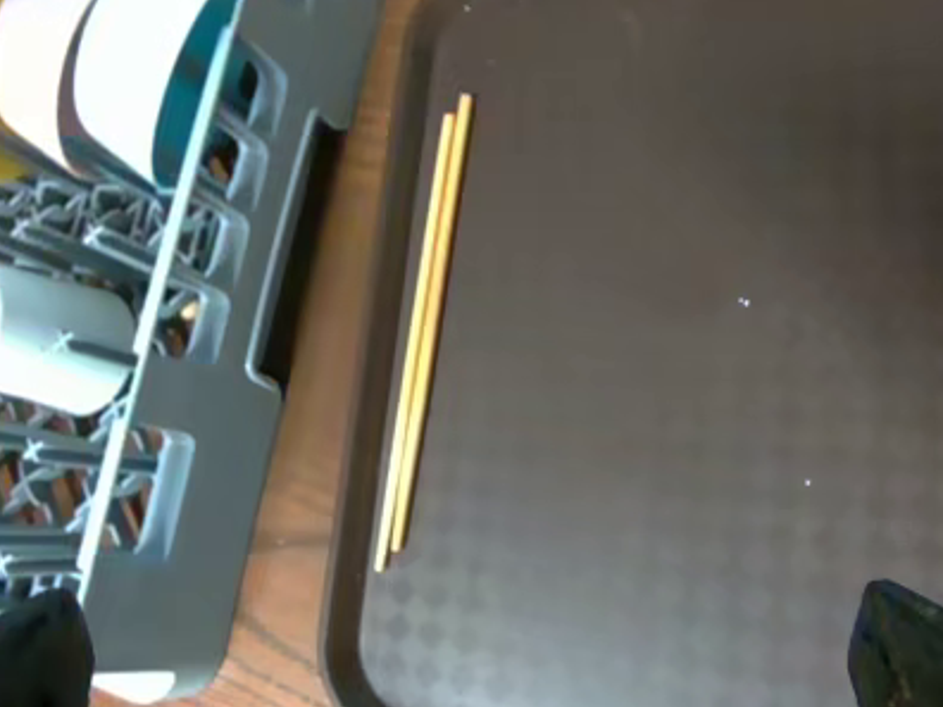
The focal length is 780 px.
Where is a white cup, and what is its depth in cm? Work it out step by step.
Pixel: (3, 317)
Edges: (10, 396), (40, 276)
Size in pixels = sqrt((40 - 10)**2 + (396 - 276)**2) = 124 px
Physical size ~ 6.4 cm
Distance from the camera = focal length * physical size / size in pixels = 780 * 6.4 / 124 = 40.3 cm
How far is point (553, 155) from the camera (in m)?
0.39
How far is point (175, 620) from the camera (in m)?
0.37
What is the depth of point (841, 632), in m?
0.30
